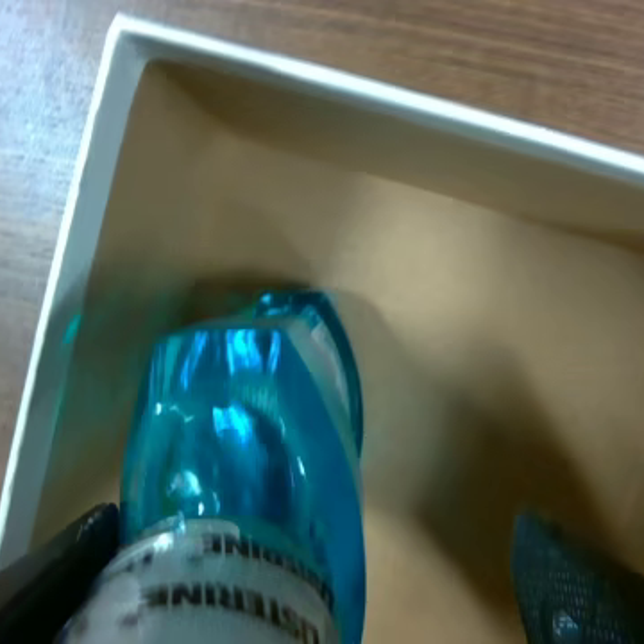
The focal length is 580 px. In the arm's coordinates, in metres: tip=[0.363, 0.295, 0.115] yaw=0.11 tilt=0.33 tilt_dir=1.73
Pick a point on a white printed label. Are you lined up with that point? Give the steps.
White printed label: pixel (197, 587)
Where the gripper would land: (331, 533)
Error right in the image ≈ -0.014 m
Error up in the image ≈ 0.006 m (as if seen from straight overhead; perspective puts the point's pixel below the landing spot)
Image right, in the arm's axes = (cos(yaw), sin(yaw)) = (cos(0.11), sin(0.11)) = (0.994, 0.110)
Image up, in the arm's axes = (-sin(yaw), cos(yaw)) = (-0.110, 0.994)
Move = error right × image right + error up × image up = -0.014 × (0.994, 0.110) + 0.006 × (-0.110, 0.994) = (-0.015, 0.004) m
Target = tip + move = (0.363, 0.295) + (-0.015, 0.004) = (0.348, 0.299) m
Distance to move = √((-0.015)² + 0.004²) = 0.016 m
Lined up (within 0.02 m)? 0.016 < 0.02, so yes
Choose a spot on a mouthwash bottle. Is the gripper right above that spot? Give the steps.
Mouthwash bottle: pixel (237, 569)
Where the gripper would land: (331, 533)
Error right in the image ≈ -0.010 m
Error up in the image ≈ 0.005 m (as if seen from straight overhead; perspective puts the point's pixel below the landing spot)
Image right, in the arm's axes = (cos(yaw), sin(yaw)) = (cos(0.11), sin(0.11)) = (0.994, 0.110)
Image up, in the arm's axes = (-sin(yaw), cos(yaw)) = (-0.110, 0.994)
Move = error right × image right + error up × image up = -0.010 × (0.994, 0.110) + 0.005 × (-0.110, 0.994) = (-0.010, 0.004) m
Target = tip + move = (0.363, 0.295) + (-0.010, 0.004) = (0.353, 0.299) m
Distance to move = √((-0.010)² + 0.004²) = 0.011 m
Lined up (within 0.02 m)? 0.011 < 0.02, so yes
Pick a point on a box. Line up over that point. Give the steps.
Box: pixel (630, 322)
Where the gripper would land: (331, 533)
Error right in the image ≈ 0.107 m
Error up in the image ≈ 0.022 m
Image right, in the arm's axes = (cos(yaw), sin(yaw)) = (cos(0.11), sin(0.11)) = (0.994, 0.110)
Image up, in the arm's axes = (-sin(yaw), cos(yaw)) = (-0.110, 0.994)
Move = error right × image right + error up × image up = 0.107 × (0.994, 0.110) + 0.022 × (-0.110, 0.994) = (0.104, 0.034) m
Target = tip + move = (0.363, 0.295) + (0.104, 0.034) = (0.467, 0.329) m
Distance to move = √(0.104² + 0.034²) = 0.109 m
Lined up before moving (within 0.02 m)? 0.109 ≥ 0.02, so no
